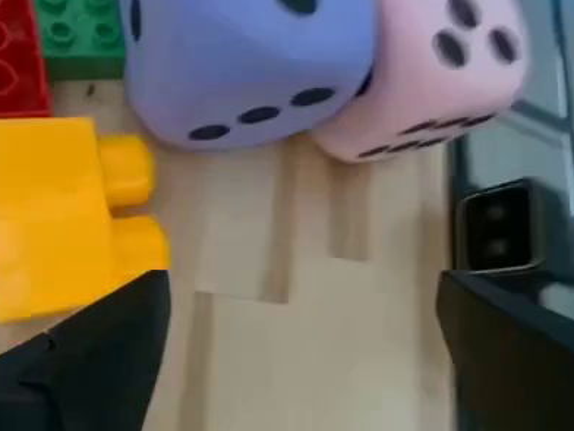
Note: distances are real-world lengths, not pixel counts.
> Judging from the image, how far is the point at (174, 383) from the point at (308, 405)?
60mm
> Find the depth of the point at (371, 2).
170mm
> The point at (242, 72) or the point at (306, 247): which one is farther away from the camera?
the point at (306, 247)
